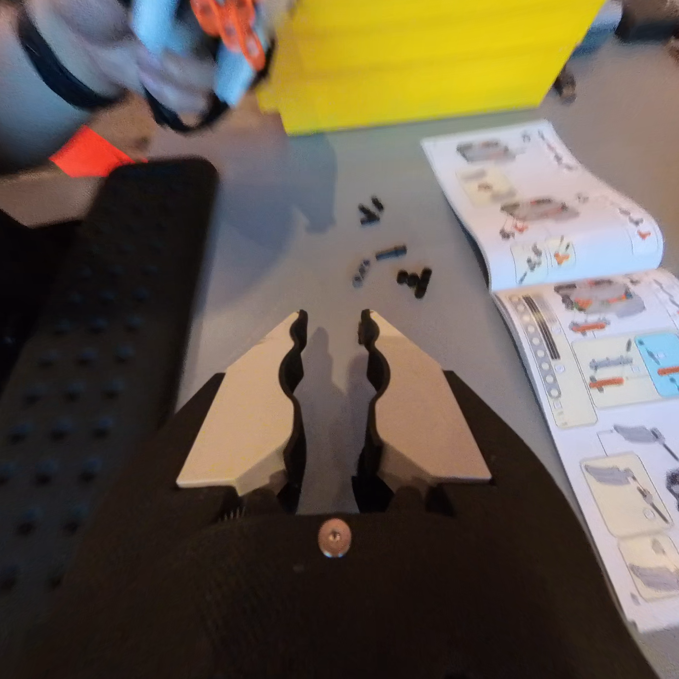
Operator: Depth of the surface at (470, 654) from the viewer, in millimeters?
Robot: Roughly 38mm.
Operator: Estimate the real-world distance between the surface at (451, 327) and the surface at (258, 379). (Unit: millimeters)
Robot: Looks like 150mm.
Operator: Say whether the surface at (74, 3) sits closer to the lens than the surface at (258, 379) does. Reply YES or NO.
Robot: NO
